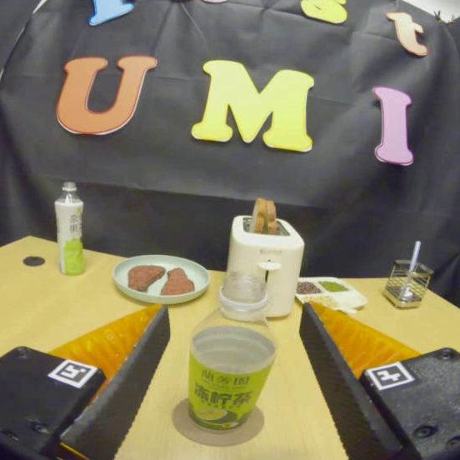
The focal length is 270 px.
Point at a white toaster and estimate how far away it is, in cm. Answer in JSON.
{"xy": [265, 254], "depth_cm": 40.7}
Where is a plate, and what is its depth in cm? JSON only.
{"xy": [151, 296], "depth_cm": 41.5}
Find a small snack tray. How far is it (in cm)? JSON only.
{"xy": [324, 290], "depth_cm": 53.7}
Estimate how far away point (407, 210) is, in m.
0.766
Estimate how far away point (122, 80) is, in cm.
66.4
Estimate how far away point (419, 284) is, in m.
0.456
